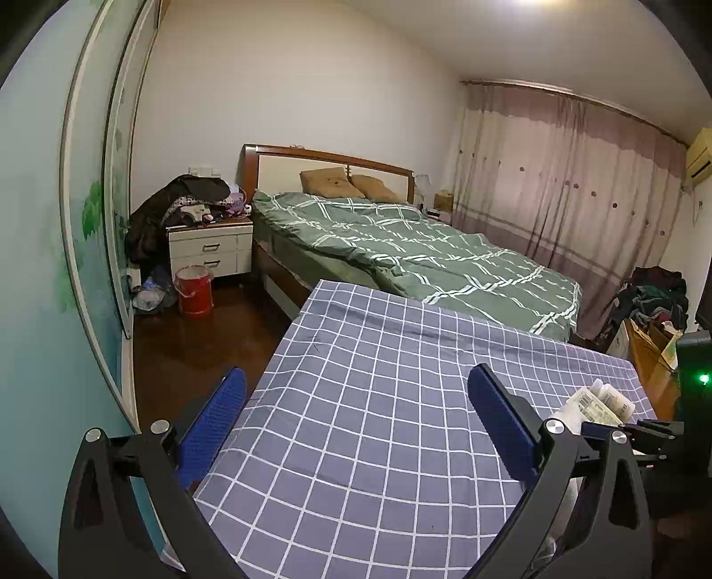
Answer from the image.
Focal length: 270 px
> Locate the red bucket and estimate the distance from the camera (m). Don't guess: give "skip" if it isn't shown.
(194,289), 1.40 metres
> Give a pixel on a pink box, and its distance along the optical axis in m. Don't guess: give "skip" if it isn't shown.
skip
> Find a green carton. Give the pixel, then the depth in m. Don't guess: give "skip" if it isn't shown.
skip
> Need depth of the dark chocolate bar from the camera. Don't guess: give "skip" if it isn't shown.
skip
> Tell me how far into the scene the white nightstand located at (209,249) sits, measured from the camera. Don't guess: give "skip" if it isn't shown.
Around 1.56 metres
